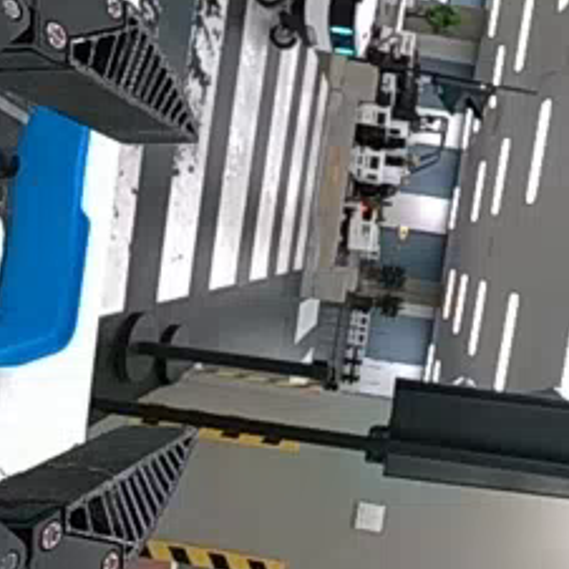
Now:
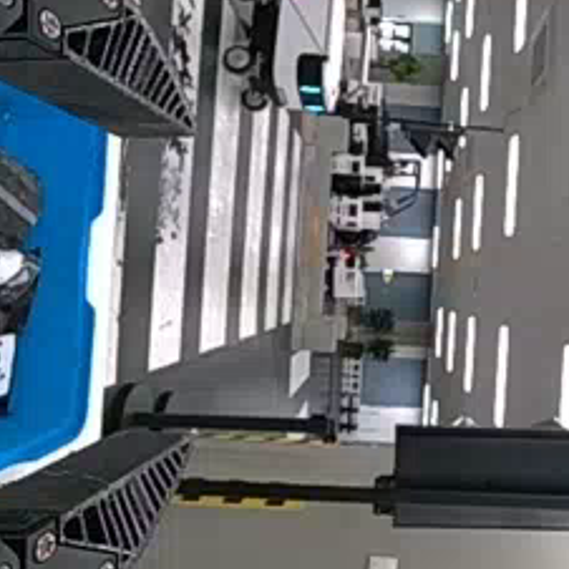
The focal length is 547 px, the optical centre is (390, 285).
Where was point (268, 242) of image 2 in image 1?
[285, 187]
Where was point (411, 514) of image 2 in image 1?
[401, 466]
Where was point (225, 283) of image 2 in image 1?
[239, 223]
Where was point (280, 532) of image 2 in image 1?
[273, 470]
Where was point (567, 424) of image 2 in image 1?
[567, 394]
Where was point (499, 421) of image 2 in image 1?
[500, 386]
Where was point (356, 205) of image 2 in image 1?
[378, 157]
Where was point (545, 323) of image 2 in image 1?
[555, 294]
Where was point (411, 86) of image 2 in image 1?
[446, 39]
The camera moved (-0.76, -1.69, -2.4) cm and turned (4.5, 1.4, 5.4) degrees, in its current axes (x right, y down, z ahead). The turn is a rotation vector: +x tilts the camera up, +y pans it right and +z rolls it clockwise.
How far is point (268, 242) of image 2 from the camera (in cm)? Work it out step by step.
Same point in image 1: (285, 187)
Lens distortion: small
With the camera's turn undone = (285, 187) rotated by (-4.5, -1.4, -5.4) degrees = (266, 241)
Shift in x = 266 - 268 = -2 px, too small to triangulate
Depth by eye ≈ 515.8 cm
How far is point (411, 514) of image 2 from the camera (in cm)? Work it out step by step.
Same point in image 1: (401, 466)
Lens distortion: small
With the camera's turn undone = (401, 466) rotated by (-4.5, -1.4, -5.4) degrees = (407, 514)
Shift in x = 407 - 411 = -4 px, too small to triangulate
Depth by eye ≈ 180.0 cm
